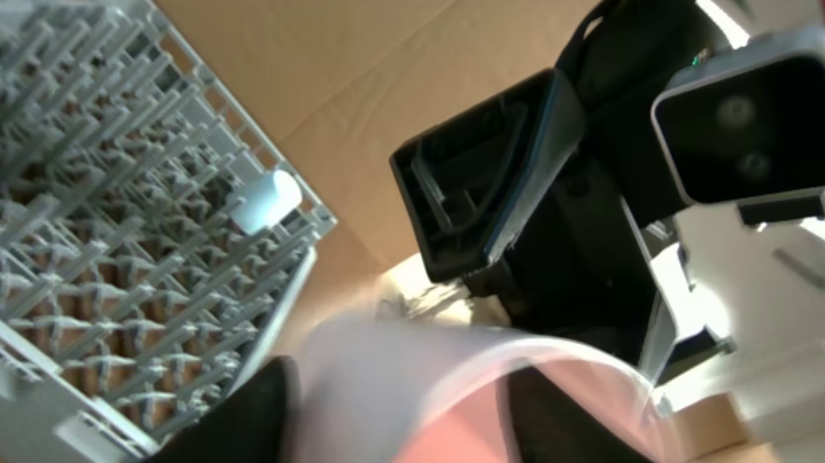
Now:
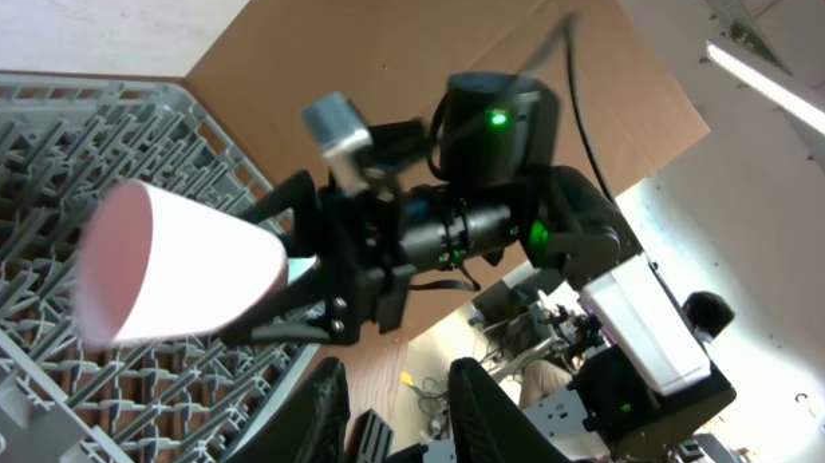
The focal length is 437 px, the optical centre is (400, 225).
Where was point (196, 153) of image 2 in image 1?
[158, 71]
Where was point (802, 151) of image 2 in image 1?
hidden
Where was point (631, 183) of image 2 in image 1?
hidden
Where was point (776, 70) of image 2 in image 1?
[744, 13]
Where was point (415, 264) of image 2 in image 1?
moved
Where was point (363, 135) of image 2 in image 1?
moved
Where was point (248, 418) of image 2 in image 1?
[238, 364]
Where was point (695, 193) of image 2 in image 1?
hidden
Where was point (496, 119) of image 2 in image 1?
moved
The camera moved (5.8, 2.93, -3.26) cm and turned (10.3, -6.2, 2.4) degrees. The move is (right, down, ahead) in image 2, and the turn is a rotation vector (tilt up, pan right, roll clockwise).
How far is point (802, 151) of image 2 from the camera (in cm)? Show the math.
Same point in image 1: hidden, so can't triangulate
Depth ~ 319.8 cm
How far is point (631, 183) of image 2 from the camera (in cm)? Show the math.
Same point in image 1: hidden, so can't triangulate
Depth ~ 90.8 cm
